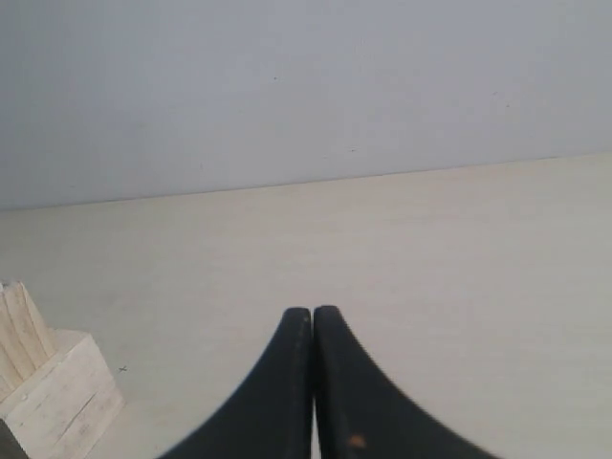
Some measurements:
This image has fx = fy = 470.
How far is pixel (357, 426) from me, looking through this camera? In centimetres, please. 6.8 cm.
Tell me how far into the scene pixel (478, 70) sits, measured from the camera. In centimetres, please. 61.6 cm.
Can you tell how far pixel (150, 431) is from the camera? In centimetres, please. 36.4 cm.
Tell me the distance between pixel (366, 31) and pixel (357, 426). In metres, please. 0.608 m.
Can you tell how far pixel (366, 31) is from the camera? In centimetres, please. 61.2 cm.
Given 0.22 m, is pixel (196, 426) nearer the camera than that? No.
